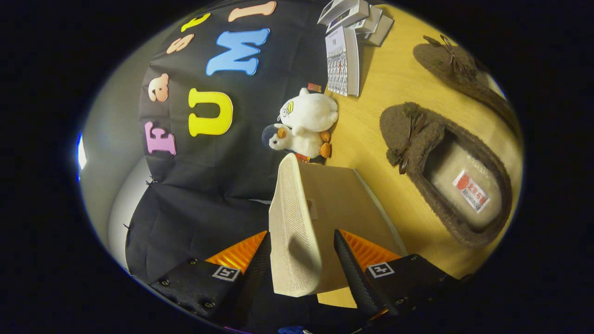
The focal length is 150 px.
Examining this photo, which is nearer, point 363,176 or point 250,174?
point 363,176

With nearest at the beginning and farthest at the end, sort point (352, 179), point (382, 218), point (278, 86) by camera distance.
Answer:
point (382, 218) → point (352, 179) → point (278, 86)

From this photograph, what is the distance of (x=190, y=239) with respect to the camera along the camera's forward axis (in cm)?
67.6

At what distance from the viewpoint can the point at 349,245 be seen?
108mm

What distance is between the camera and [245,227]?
2.878 feet

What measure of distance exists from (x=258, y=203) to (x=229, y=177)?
11.48 inches

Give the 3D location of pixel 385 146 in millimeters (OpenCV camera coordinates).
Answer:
(164, -59, 259)

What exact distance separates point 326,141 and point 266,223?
74.0cm

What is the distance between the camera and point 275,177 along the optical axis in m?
1.007

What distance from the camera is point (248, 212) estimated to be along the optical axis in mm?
969

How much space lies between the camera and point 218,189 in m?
1.027

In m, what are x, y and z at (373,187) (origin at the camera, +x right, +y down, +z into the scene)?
(0.151, 0.035, 0.290)

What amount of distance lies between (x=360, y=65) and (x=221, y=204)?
1.148 metres

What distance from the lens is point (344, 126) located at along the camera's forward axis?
1.328 ft

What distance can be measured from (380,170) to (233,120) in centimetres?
78.6

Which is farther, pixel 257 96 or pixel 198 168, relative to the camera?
pixel 198 168

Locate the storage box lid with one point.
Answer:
(292, 232)

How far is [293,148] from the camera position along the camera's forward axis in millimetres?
486
